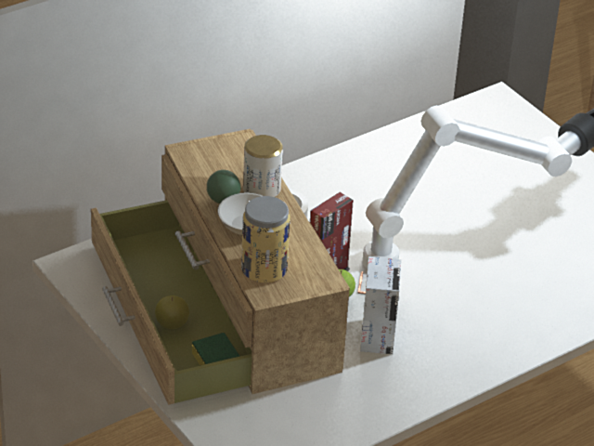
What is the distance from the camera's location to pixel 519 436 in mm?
4550

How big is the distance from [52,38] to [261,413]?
87.4cm

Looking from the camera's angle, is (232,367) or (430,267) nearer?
(232,367)

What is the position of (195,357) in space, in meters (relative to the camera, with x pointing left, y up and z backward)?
(0.194, -0.256, -3.585)

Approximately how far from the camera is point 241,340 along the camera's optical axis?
362.3cm

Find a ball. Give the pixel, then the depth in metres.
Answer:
(223, 185), 3.596 metres

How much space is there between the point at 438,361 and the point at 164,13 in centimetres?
92.6

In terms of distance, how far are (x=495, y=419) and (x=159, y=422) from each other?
820 mm

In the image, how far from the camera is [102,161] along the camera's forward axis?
4017 mm

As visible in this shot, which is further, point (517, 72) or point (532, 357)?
point (517, 72)

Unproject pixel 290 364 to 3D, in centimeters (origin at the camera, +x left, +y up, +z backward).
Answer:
(1.1, -26.6, -352.6)

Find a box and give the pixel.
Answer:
(334, 227)

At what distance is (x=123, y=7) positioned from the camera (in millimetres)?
3812

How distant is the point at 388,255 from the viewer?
3.815m

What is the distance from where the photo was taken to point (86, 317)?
3.684 meters

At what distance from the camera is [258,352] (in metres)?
3.474

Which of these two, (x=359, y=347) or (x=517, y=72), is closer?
(x=359, y=347)

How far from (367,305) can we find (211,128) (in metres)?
0.766

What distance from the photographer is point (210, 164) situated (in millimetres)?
3736
